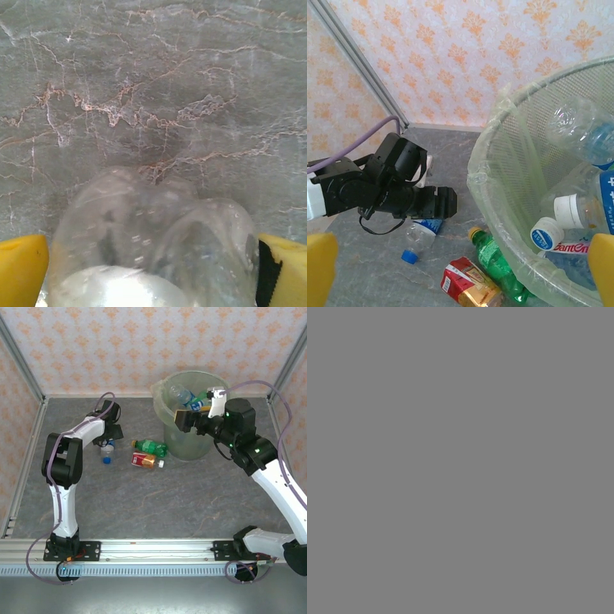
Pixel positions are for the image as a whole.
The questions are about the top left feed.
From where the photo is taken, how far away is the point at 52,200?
0.112 metres

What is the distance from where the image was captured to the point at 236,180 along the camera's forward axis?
0.114 m

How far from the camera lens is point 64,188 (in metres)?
0.112

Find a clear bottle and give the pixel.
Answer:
(130, 217)

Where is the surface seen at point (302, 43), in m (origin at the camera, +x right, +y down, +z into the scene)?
(0.065, -0.049, 0.113)

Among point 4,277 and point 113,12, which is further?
point 113,12

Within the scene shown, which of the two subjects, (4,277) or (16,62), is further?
(16,62)

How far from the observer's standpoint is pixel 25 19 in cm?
11.1

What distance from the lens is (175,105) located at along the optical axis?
0.370 feet

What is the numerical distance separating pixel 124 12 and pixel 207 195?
90mm

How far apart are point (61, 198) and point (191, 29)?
9.6 centimetres

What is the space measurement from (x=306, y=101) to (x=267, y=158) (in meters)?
0.031

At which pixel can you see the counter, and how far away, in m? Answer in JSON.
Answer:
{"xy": [130, 77], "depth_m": 0.112}

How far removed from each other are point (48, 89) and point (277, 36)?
105 mm

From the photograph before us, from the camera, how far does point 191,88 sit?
0.370 feet

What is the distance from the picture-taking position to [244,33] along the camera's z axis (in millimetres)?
113

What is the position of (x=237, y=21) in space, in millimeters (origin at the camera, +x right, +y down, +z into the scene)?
(37, -58, 113)

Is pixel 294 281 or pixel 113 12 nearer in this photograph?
pixel 294 281

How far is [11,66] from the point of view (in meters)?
0.111
